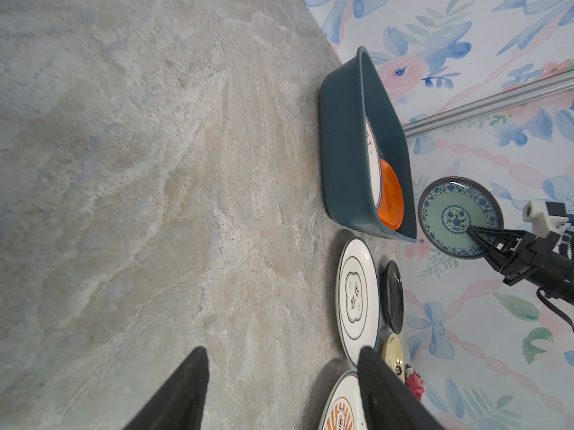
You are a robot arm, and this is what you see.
jaw tips to the plastic bin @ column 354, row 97 forward along the gripper's axis ... 27.4 cm.
lateral correction for the plastic bin ... Right.
fingers-to-plastic bin vertical offset, gripper frame ... Up: 7.9 cm.
